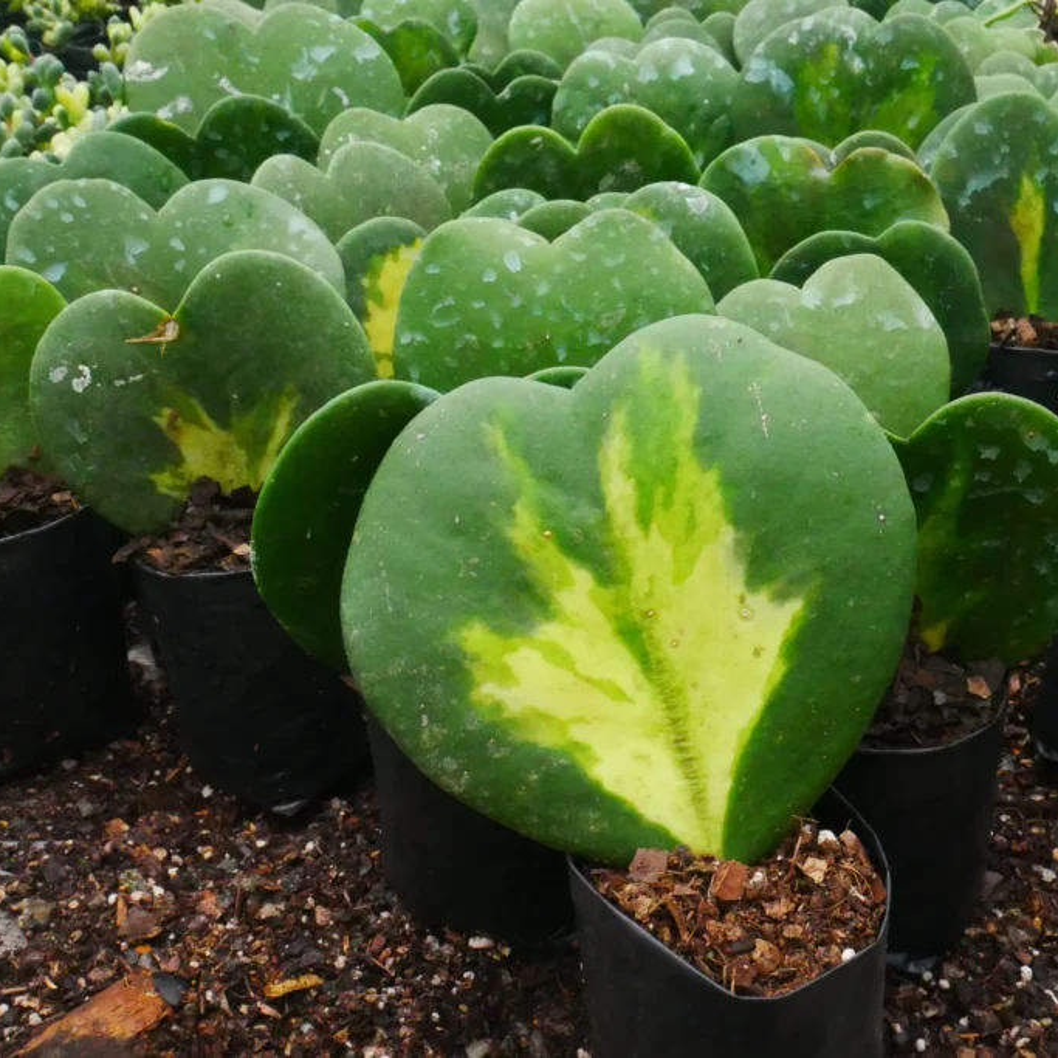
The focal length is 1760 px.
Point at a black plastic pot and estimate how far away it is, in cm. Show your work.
Pixel: (931, 829)
Edges: (922, 954), (1004, 673)
Size in the image = sqrt((1004 - 922)**2 + (954 - 673)**2) = 293 px
Physical size ~ 6.6 cm
Depth = focal length * physical size / size in the image = 1760 * 6.6 / 293 = 39.6 cm
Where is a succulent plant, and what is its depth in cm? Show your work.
Pixel: (189, 384)
Edges: (44, 451), (349, 312)
Size in the image = sqrt((349 - 44)**2 + (451 - 312)**2) = 335 px
Physical size ~ 7.7 cm
Depth = focal length * physical size / size in the image = 1760 * 7.7 / 335 = 40.5 cm
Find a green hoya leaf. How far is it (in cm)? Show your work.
Pixel: (635, 594)
Edges: (360, 683), (911, 508)
Size in the image = sqrt((911 - 360)**2 + (683 - 508)**2) = 578 px
Physical size ~ 10.8 cm
Depth = focal length * physical size / size in the image = 1760 * 10.8 / 578 = 32.9 cm
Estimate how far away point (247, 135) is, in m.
0.546
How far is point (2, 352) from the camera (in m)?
0.436
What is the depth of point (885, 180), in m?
0.481
